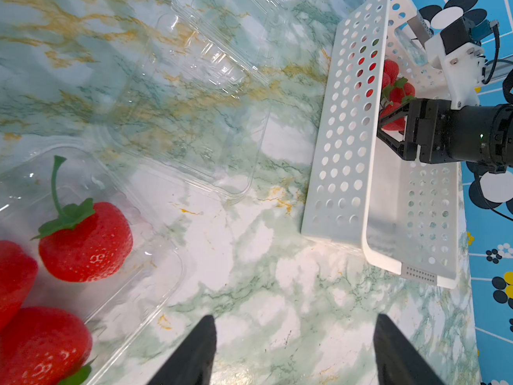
Determine the vertical component, in the gripper camera image, of the container located at <0, 209>'s offset from the gripper's pointing line. [centimeters] Number only. Positive means up.

+1.3

What's the planar correction from the current tool axis to the strawberry located at <86, 240>? [centimeters] Number only. Use signs: + is left and up.

(+10.5, +0.1)

Sideways, where's the container located at <0, 209> compared to the fingertips? [centimeters] Number only. Use signs: + is left.

+15.2

Am I to the right of the white basket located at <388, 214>, meaning I should slide left? Reply YES or NO.

NO.

